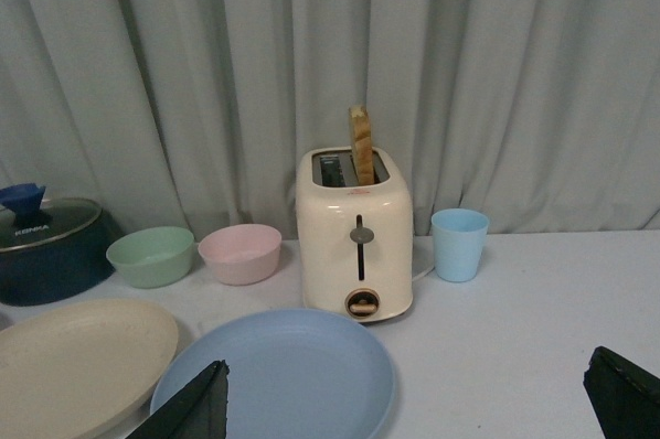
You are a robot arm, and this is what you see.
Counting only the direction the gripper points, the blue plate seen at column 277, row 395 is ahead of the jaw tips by 23.3 cm.
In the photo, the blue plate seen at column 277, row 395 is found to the left of the gripper.
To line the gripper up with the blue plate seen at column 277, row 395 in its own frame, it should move 8.4 cm to the left and 25.8 cm down.
